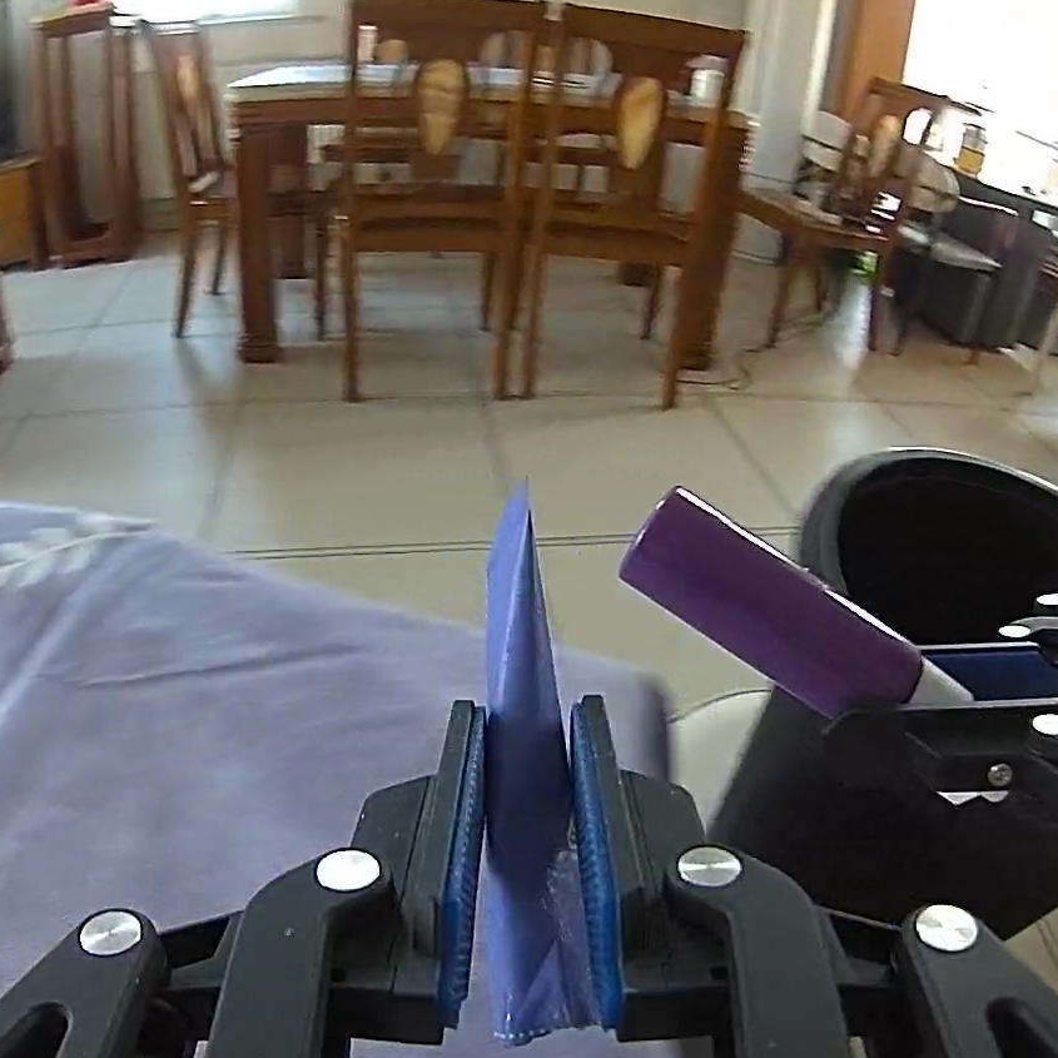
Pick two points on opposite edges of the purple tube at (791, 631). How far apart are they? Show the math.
Real size ≈ 2.4 cm
Endpoints: (762, 674), (825, 583)
Size in the image = √((825 − 762)² + (674 − 583)²) = 111 px
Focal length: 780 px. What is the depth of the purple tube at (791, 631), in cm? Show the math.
Depth = focal length × real size ÷ size in the image = 780 × 2.4 ÷ 111 = 16.9 cm
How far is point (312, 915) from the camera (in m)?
0.067
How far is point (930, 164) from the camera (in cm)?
224.7
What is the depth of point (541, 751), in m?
0.111
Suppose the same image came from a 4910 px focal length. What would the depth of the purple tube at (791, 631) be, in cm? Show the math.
Depth = focal length × real size ÷ size in the image = 4910 × 2.4 ÷ 111 = 106.2 cm
